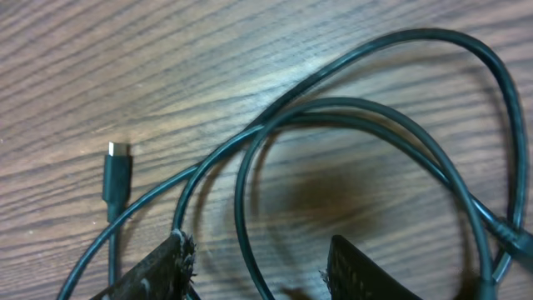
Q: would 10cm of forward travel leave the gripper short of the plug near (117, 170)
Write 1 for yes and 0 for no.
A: 0
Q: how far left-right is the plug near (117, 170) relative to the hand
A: 0.08m to the left
